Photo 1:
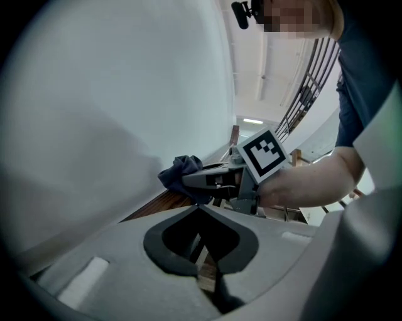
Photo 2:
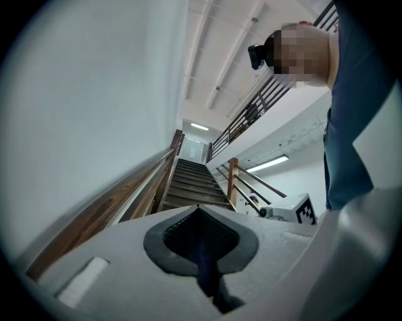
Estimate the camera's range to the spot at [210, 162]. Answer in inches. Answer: about 134.9 in
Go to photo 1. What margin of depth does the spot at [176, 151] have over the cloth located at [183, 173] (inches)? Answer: about 3.4 in
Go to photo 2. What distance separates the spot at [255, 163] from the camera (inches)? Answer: about 99.7 in
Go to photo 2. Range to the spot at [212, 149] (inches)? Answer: about 163.4 in
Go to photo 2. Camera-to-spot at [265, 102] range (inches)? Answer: about 57.4 in
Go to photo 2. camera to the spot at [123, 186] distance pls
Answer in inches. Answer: about 11.7 in
